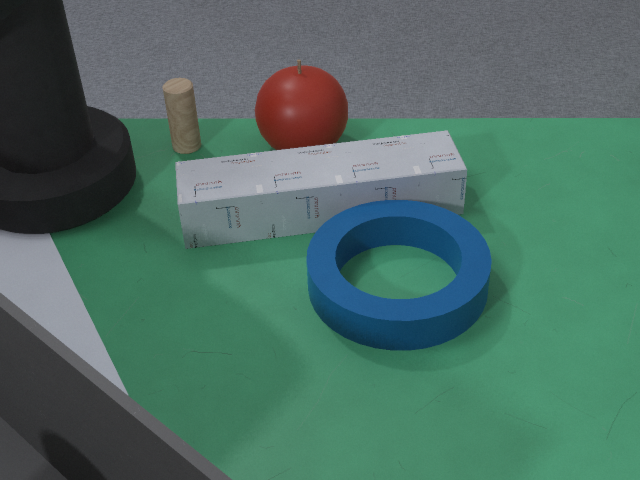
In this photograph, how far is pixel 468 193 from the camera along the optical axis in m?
0.620

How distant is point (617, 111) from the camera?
2.024 meters

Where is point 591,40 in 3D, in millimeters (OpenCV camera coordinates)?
(696, -512, 2285)

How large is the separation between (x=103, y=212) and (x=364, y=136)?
204 millimetres

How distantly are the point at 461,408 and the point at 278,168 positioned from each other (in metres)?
0.203

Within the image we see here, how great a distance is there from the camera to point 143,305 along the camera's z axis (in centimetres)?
54.4

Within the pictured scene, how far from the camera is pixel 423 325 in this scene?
1.630 ft

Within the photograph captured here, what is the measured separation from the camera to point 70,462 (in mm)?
422

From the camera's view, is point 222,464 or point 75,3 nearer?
point 222,464

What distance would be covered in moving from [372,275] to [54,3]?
257mm

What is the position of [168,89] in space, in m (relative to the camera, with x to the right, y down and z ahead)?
(-0.108, -0.107, 0.636)

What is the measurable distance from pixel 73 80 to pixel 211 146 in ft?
0.422

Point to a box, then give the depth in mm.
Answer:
(312,186), 568 mm

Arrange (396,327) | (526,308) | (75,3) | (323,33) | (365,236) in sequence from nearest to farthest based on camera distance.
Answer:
(396,327)
(526,308)
(365,236)
(323,33)
(75,3)

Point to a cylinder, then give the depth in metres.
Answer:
(182, 115), 0.646 metres

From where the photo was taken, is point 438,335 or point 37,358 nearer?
point 37,358

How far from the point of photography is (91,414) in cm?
36.0

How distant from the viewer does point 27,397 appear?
0.416 m

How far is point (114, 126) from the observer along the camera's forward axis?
63.4 cm
